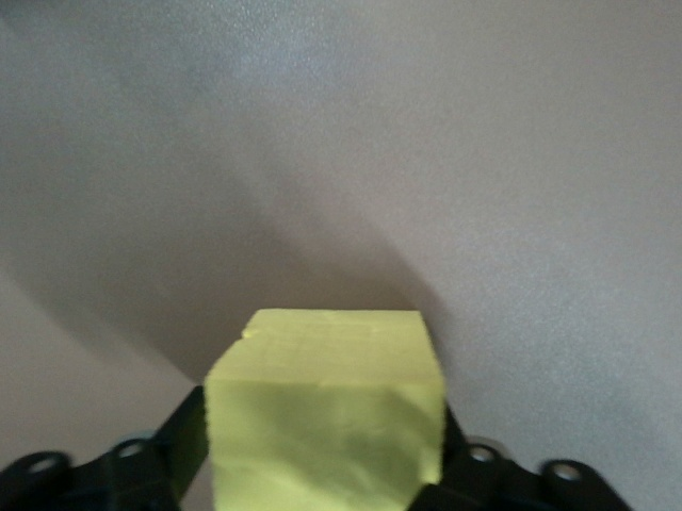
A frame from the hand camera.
For the fingers to line up with the yellow block at (x=325, y=421), the hand should shift 0.6 cm to the right.
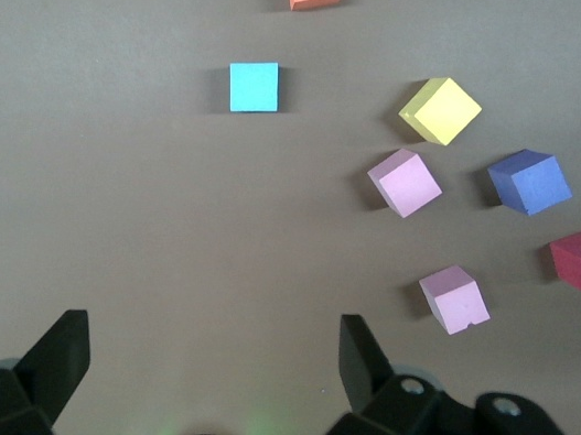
For the fingers to line up with the sky-blue block at (x=253, y=86), the hand should shift 2.4 cm to the right.
